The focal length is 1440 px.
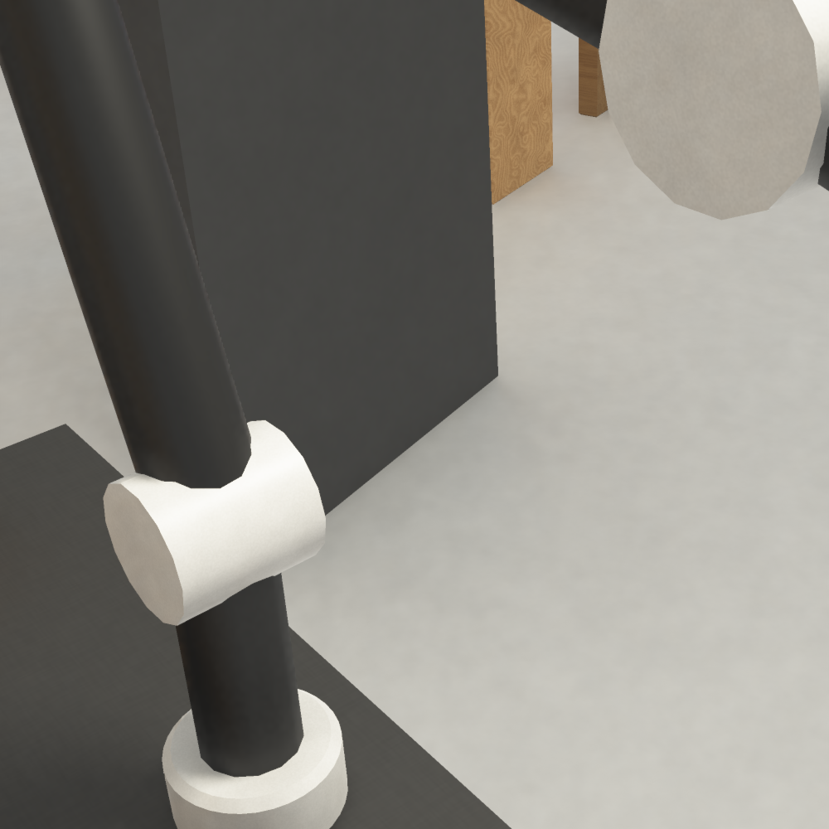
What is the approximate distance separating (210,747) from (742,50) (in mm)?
382

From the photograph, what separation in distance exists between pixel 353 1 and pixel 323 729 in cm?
122.1

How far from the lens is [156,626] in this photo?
2.306 ft

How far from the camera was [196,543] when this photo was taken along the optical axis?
1.617 feet

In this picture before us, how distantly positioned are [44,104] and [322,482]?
139.9cm

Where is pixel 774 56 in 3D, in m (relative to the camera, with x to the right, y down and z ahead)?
(0.065, -0.064, 0.260)

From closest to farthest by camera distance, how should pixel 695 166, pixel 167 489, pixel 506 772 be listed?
1. pixel 695 166
2. pixel 167 489
3. pixel 506 772

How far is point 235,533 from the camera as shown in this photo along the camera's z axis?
1.643 ft

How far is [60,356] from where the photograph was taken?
2.305 meters

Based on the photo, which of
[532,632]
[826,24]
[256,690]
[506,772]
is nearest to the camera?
[826,24]

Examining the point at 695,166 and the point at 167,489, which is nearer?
the point at 695,166

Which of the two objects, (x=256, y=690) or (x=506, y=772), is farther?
(x=506, y=772)

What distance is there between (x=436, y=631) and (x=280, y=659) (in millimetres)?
1137

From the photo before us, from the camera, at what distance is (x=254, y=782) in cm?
56.2

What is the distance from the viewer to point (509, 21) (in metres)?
2.582

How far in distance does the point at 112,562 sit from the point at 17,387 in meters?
1.550

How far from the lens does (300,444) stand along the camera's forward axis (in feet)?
5.872

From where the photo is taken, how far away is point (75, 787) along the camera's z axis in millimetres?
614

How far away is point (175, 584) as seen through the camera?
49.6 centimetres

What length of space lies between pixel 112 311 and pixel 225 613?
0.118m

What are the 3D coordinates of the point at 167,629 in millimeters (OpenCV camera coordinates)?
(-120, 104, 700)

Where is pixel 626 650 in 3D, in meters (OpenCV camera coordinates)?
(0.238, 0.265, 1.623)
